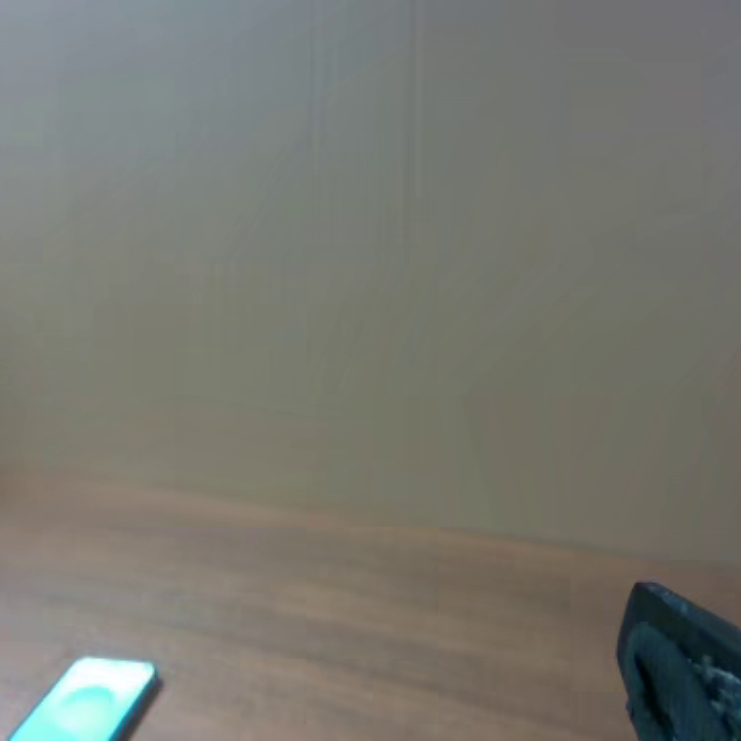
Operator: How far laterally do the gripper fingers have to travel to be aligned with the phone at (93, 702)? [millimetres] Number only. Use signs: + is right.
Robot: -143
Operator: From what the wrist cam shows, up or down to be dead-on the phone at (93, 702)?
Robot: down
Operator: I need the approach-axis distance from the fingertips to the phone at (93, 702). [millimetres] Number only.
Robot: 246
